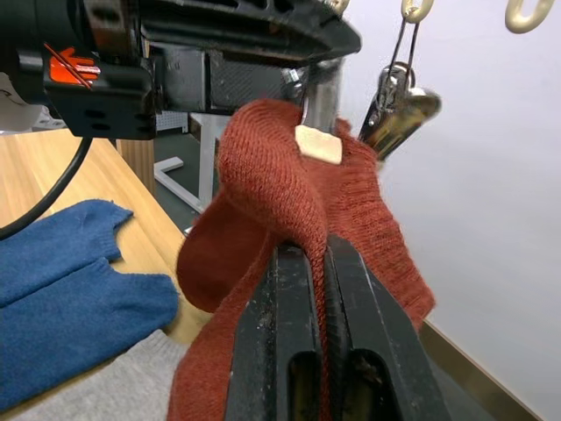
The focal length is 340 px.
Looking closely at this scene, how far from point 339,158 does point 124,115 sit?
0.091m

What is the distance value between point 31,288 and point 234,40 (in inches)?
11.80

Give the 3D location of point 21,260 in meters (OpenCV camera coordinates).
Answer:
(-0.244, 0.048, 0.316)

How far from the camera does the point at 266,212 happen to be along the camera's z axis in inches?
3.49

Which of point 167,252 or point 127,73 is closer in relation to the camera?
point 127,73

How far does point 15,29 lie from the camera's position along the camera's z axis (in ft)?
0.387

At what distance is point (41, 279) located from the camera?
0.994 feet

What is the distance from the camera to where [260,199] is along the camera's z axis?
0.290 feet

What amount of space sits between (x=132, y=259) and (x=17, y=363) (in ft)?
0.417

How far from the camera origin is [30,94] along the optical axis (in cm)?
13.9

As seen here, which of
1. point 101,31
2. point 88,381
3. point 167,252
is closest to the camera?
point 101,31

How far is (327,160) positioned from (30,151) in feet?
1.665

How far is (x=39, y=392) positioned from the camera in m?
0.242

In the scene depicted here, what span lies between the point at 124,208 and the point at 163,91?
0.284 meters

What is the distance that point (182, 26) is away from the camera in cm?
11.4

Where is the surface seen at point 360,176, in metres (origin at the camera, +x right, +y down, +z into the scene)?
(0.030, -0.012, 0.131)

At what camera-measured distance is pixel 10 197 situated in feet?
1.297

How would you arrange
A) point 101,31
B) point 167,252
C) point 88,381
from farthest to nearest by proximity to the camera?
point 167,252, point 88,381, point 101,31

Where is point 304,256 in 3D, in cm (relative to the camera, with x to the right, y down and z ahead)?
(0.5, 1.1, 8.1)

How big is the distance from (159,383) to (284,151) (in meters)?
0.245

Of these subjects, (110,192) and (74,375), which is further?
(110,192)

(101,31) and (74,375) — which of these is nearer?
(101,31)

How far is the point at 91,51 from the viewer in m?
0.122
